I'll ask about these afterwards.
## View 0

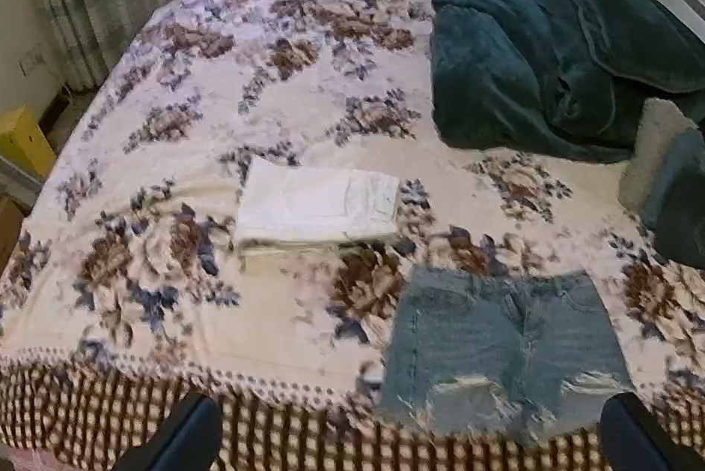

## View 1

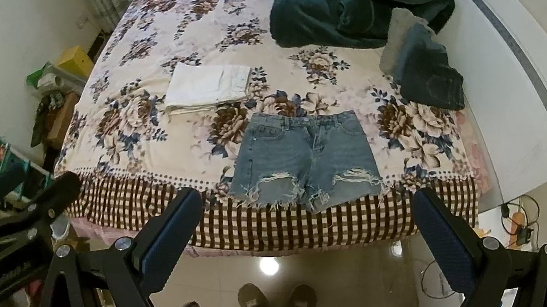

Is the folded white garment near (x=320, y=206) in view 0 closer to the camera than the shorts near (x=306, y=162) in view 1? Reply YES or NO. NO
